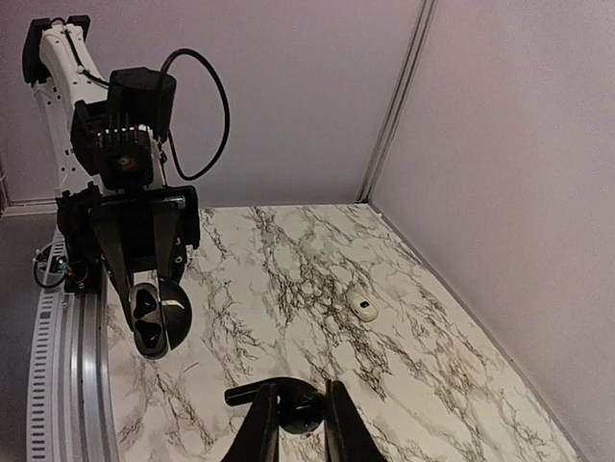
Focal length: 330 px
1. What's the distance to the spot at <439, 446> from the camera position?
15.5 inches
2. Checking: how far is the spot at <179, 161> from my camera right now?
30.0 inches
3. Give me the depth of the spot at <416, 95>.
32.8 inches
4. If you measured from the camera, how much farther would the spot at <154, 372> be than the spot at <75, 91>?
3.8 inches
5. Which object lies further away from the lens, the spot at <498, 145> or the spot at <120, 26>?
the spot at <498, 145>
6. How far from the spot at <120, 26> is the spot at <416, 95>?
29.9 inches
